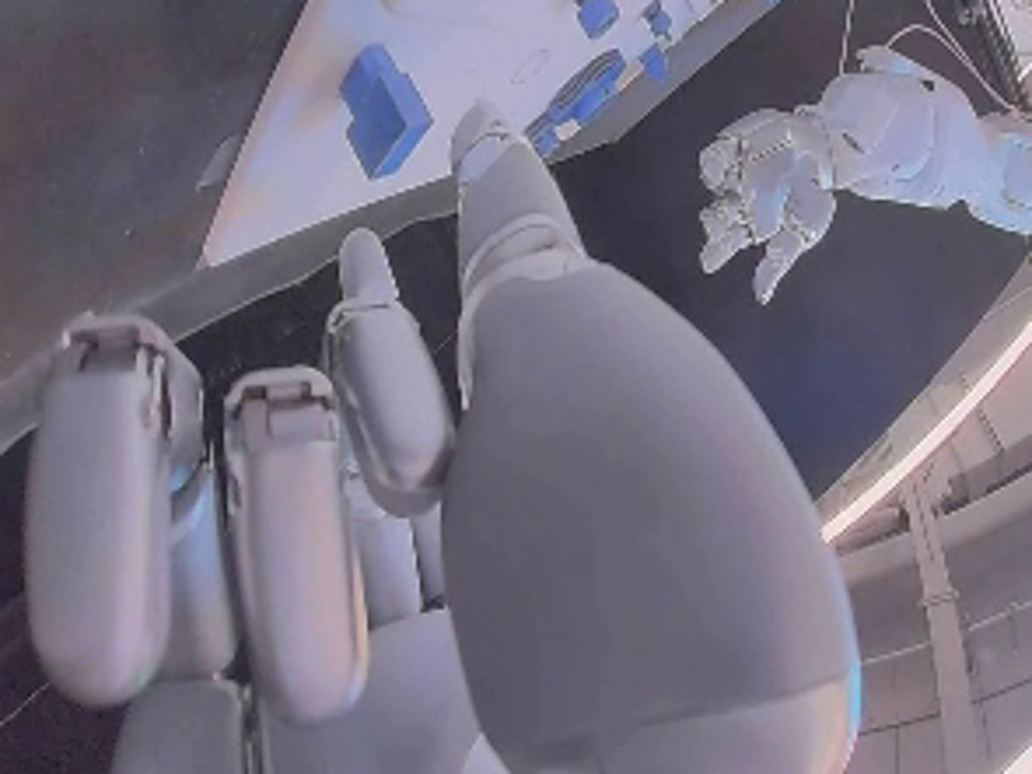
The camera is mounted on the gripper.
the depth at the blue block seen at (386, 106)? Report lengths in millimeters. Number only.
122
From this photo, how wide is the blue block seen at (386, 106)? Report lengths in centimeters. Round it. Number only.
2
